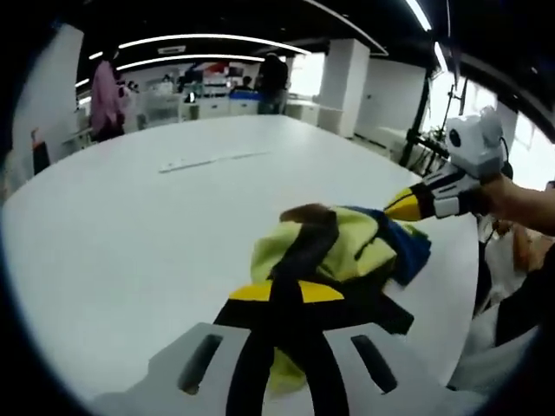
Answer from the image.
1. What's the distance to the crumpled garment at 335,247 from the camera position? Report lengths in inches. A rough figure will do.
6 inches
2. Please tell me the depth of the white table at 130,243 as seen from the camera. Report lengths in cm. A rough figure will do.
17 centimetres
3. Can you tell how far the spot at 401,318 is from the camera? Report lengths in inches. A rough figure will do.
5 inches
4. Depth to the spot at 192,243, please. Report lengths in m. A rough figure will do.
0.20 metres
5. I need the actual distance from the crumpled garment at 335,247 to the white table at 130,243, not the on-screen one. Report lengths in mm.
247 millimetres
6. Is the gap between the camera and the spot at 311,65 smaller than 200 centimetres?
no
